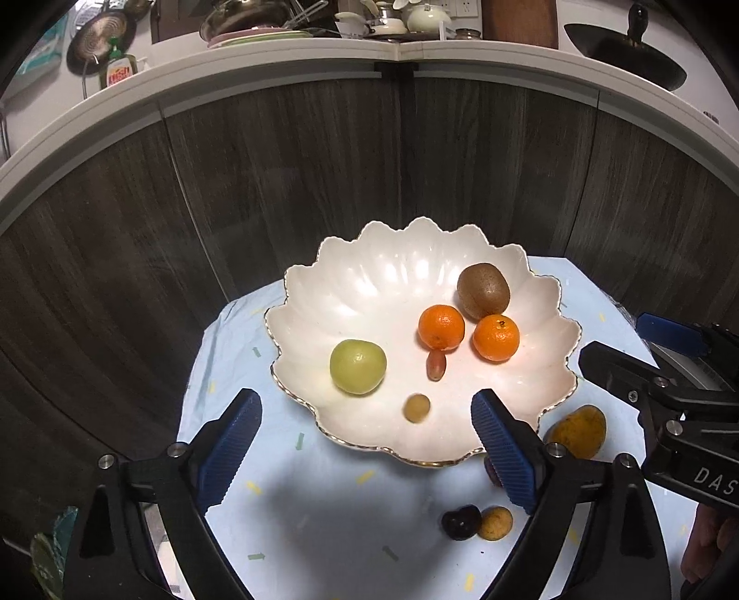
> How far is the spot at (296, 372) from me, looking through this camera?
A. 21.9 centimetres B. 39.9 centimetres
A. 21.9 centimetres
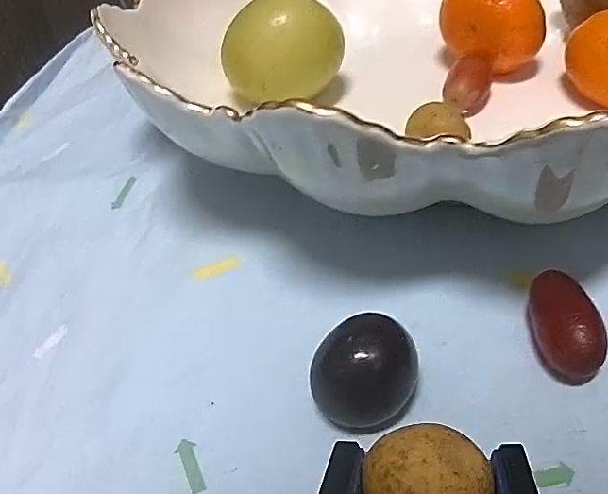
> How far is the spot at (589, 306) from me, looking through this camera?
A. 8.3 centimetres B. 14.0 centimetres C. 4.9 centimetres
B. 14.0 centimetres
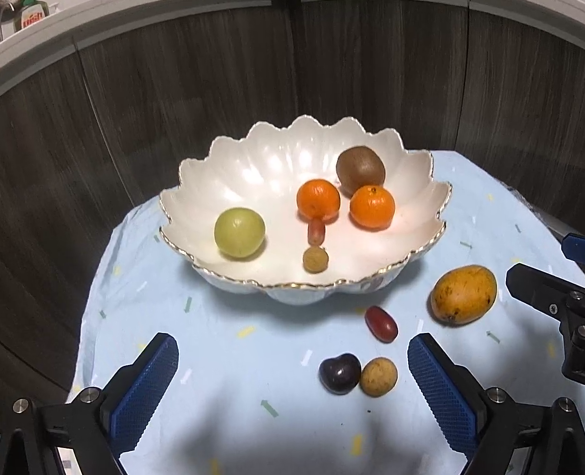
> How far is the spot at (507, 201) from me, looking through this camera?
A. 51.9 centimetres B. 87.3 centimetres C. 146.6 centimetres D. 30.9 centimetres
D. 30.9 centimetres
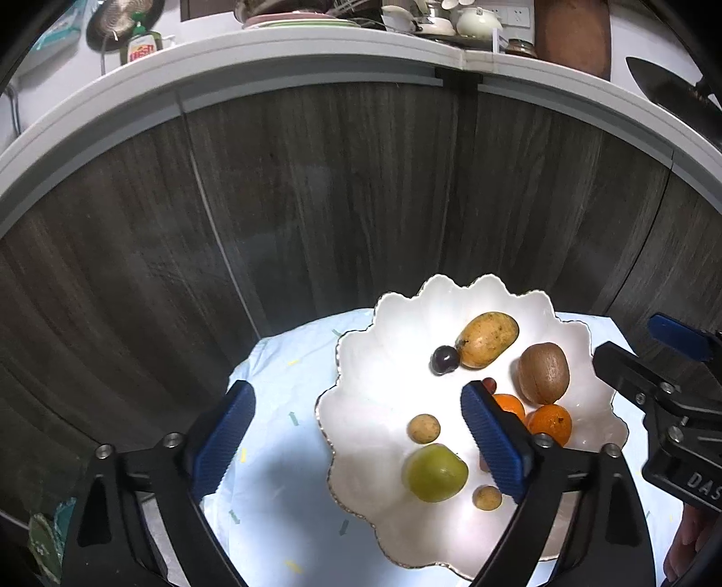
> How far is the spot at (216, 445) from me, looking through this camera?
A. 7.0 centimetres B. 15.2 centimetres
A. 7.0 centimetres
